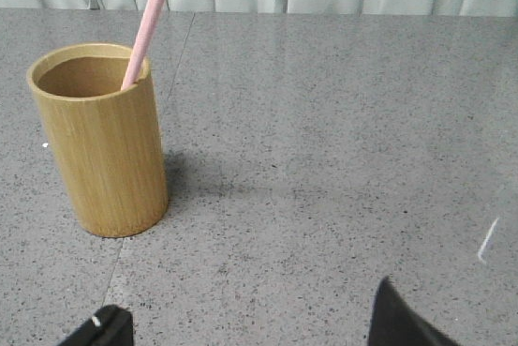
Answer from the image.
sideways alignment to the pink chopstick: Left 55 millimeters
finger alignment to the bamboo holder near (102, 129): Left 96 millimeters and up 12 millimeters
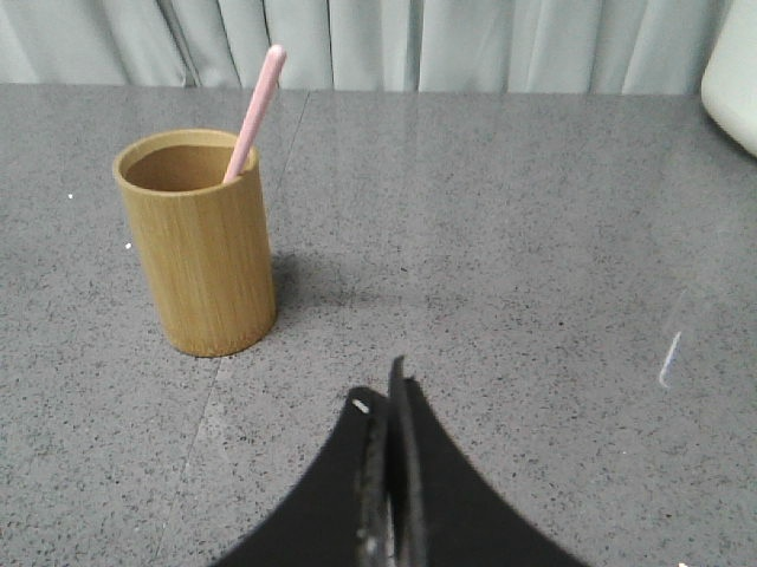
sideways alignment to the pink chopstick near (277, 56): Left 50 millimeters
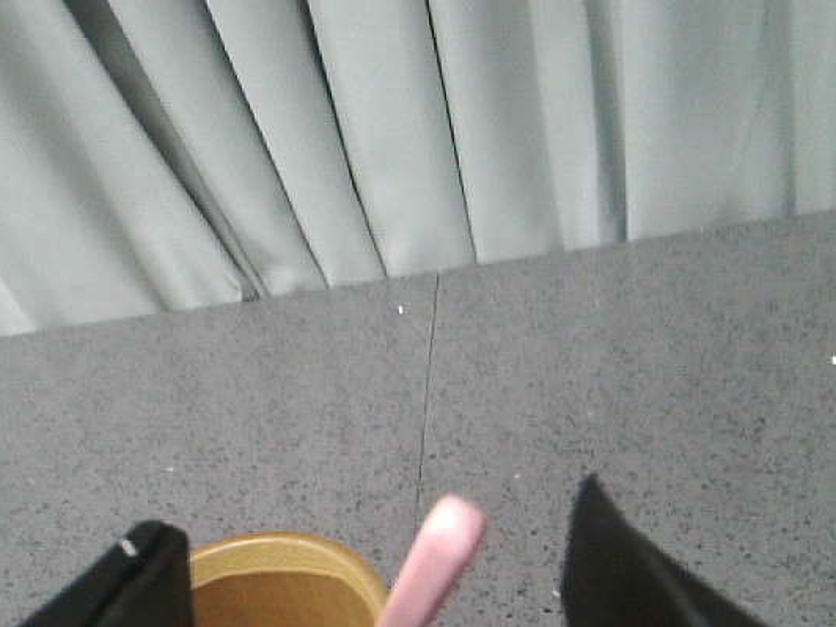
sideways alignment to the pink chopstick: Right 9 millimeters
